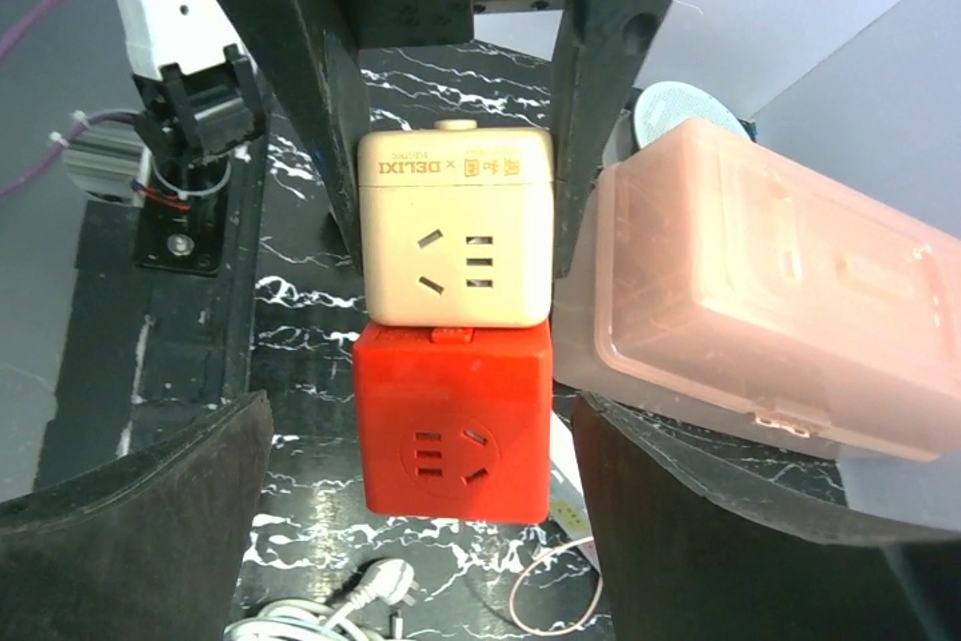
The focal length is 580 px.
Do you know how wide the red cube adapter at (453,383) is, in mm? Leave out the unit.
56
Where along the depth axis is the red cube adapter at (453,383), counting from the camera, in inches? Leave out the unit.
6.5
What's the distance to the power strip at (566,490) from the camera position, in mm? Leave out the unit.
488
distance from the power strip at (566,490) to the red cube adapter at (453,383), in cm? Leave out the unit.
36.2
